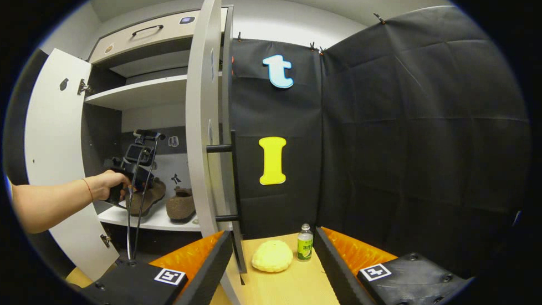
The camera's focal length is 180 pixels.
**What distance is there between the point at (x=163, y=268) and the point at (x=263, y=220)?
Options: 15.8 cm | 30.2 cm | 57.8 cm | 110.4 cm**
110.4 cm

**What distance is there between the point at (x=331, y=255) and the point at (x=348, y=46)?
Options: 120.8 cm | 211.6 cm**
120.8 cm

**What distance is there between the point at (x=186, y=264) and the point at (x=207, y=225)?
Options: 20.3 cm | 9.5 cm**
9.5 cm

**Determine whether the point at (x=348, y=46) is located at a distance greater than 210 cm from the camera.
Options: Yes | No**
No

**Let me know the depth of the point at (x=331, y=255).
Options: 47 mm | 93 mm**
93 mm

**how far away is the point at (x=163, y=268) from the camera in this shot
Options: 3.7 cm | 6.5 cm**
6.5 cm

